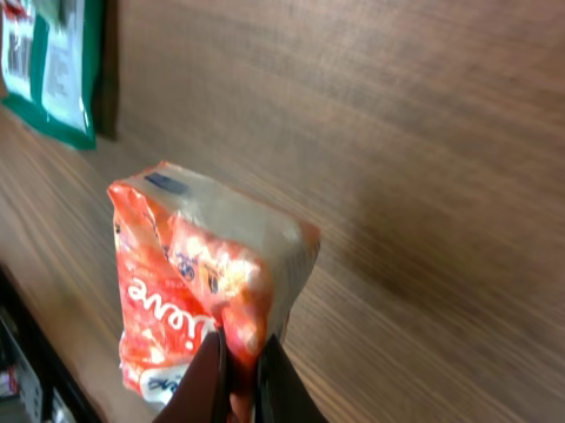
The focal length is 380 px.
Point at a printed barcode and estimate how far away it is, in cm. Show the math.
Location: (19, 46)
Edges: (17, 76), (20, 36)
Apparent span = sqrt((20 - 17)^2 + (76 - 36)^2) = 40 px
Real span: about 2.9 cm
Depth = focal length * real span / apparent span = 380 * 2.9 / 40 = 27.6 cm
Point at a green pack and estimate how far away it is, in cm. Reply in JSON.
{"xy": [51, 51], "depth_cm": 25.7}
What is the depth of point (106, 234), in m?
0.28
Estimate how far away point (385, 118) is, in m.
0.13
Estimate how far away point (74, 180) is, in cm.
29.6
